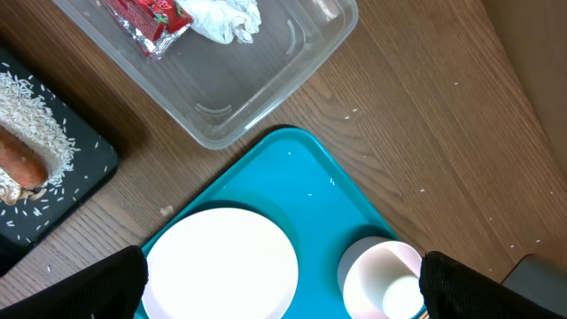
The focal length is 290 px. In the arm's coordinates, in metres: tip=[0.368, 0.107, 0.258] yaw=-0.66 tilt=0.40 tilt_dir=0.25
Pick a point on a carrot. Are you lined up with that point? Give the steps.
Carrot: pixel (22, 165)
Going straight down, the gripper lands at: (229, 159)
Gap right in the picture ≈ -0.199 m
Gap up in the picture ≈ 0.002 m
Picture right, in the arm's axes = (cos(yaw), sin(yaw)) = (cos(-0.66), sin(-0.66)) = (0.790, -0.613)
Picture up, in the arm's axes = (-sin(yaw), cos(yaw)) = (0.613, 0.790)
Move = gap right × picture right + gap up × picture up = -0.199 × (0.790, -0.613) + 0.002 × (0.613, 0.790) = (-0.156, 0.124) m
Goal = tip + move = (0.368, 0.107) + (-0.156, 0.124) = (0.212, 0.231) m
Length of the move = √((-0.156)² + 0.124²) = 0.199 m
Lined up (within 0.02 m)? 0.199 ≥ 0.02, so no
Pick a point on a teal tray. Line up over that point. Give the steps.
Teal tray: pixel (286, 182)
Going straight down, the gripper lands at: (229, 159)
Gap right in the picture ≈ 0.071 m
Gap up in the picture ≈ -0.031 m
Picture right, in the arm's axes = (cos(yaw), sin(yaw)) = (cos(-0.66), sin(-0.66)) = (0.790, -0.613)
Picture up, in the arm's axes = (-sin(yaw), cos(yaw)) = (0.613, 0.790)
Move = gap right × picture right + gap up × picture up = 0.071 × (0.790, -0.613) + (-0.031) × (0.613, 0.790) = (0.037, -0.068) m
Goal = tip + move = (0.368, 0.107) + (0.037, -0.068) = (0.405, 0.039) m
Length of the move = √(0.037² + (-0.068)²) = 0.077 m
Lined up already (within 0.02 m)? 0.077 ≥ 0.02, so no
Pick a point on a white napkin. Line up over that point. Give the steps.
White napkin: pixel (227, 18)
Going straight down, the gripper lands at: (229, 159)
Gap right in the picture ≈ -0.002 m
Gap up in the picture ≈ 0.144 m
Picture right, in the arm's axes = (cos(yaw), sin(yaw)) = (cos(-0.66), sin(-0.66)) = (0.790, -0.613)
Picture up, in the arm's axes = (-sin(yaw), cos(yaw)) = (0.613, 0.790)
Move = gap right × picture right + gap up × picture up = -0.002 × (0.790, -0.613) + 0.144 × (0.613, 0.790) = (0.087, 0.115) m
Goal = tip + move = (0.368, 0.107) + (0.087, 0.115) = (0.455, 0.222) m
Length of the move = √(0.087² + 0.115²) = 0.144 m
Lined up already (within 0.02 m)? 0.144 ≥ 0.02, so no
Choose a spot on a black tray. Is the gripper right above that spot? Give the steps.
Black tray: pixel (95, 159)
Going straight down, the gripper lands at: (229, 159)
Gap right in the picture ≈ -0.139 m
Gap up in the picture ≈ 0.005 m
Picture right, in the arm's axes = (cos(yaw), sin(yaw)) = (cos(-0.66), sin(-0.66)) = (0.790, -0.613)
Picture up, in the arm's axes = (-sin(yaw), cos(yaw)) = (0.613, 0.790)
Move = gap right × picture right + gap up × picture up = -0.139 × (0.790, -0.613) + 0.005 × (0.613, 0.790) = (-0.107, 0.089) m
Goal = tip + move = (0.368, 0.107) + (-0.107, 0.089) = (0.261, 0.196) m
Length of the move = √((-0.107)² + 0.089²) = 0.139 m
Lined up (within 0.02 m)? 0.139 ≥ 0.02, so no
